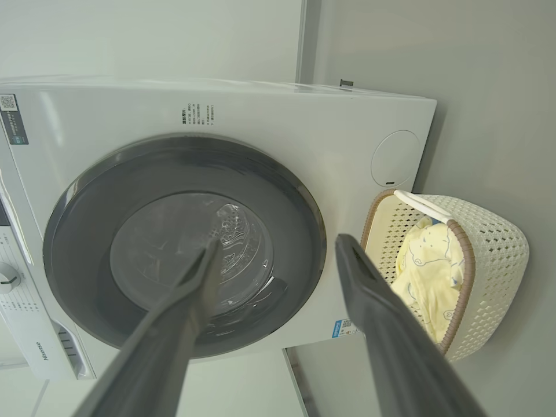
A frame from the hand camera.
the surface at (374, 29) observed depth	757 millimeters.
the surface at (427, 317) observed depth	460 millimeters.
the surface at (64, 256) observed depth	436 millimeters.
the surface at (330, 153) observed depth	504 millimeters.
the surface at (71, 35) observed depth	828 millimeters.
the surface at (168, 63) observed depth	933 millimeters.
